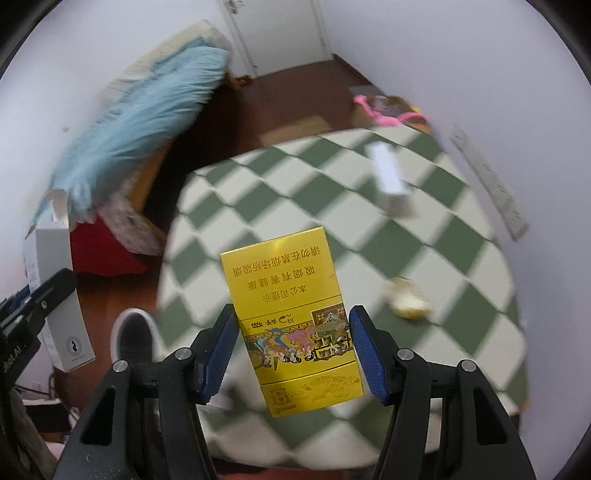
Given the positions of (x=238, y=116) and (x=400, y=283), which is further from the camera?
(x=238, y=116)

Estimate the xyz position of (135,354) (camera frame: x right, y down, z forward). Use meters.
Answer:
(-0.543, 0.355, 0.582)

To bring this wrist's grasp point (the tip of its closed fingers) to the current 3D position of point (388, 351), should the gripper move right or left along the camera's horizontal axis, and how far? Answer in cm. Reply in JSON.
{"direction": "right", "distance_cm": 3.5}

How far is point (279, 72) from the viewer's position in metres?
1.857

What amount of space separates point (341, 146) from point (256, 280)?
38.5cm

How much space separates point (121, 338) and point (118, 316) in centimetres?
51.5

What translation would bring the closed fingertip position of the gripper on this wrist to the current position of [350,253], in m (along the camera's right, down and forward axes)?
(0.075, -0.032, 0.174)

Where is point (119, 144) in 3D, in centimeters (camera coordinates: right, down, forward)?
(-57.9, -35.3, 53.4)

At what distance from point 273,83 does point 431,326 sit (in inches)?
88.35

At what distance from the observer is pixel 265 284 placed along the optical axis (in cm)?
11.0

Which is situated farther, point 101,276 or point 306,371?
point 101,276

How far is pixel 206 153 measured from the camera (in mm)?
1319

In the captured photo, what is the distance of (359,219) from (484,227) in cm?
20.9

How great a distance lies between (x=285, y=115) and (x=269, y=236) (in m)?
1.295

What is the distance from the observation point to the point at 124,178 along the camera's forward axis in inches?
22.98

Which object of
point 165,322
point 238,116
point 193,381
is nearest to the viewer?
point 193,381

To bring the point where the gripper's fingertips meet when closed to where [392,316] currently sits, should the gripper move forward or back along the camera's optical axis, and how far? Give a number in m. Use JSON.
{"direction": "forward", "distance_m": 0.122}

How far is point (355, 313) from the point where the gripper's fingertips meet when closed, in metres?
0.038

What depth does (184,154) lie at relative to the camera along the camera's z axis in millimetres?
1396

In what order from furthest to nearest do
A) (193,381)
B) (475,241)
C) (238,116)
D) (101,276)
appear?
1. (238,116)
2. (101,276)
3. (475,241)
4. (193,381)

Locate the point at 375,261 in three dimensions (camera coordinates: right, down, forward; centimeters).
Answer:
(10.8, 1.5, 28.9)

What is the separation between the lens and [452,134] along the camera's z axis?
60.2 cm

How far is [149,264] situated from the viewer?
899 mm

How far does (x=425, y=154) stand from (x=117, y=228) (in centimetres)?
92.2

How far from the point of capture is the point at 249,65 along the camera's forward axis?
1.782 metres

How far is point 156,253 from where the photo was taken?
780 mm
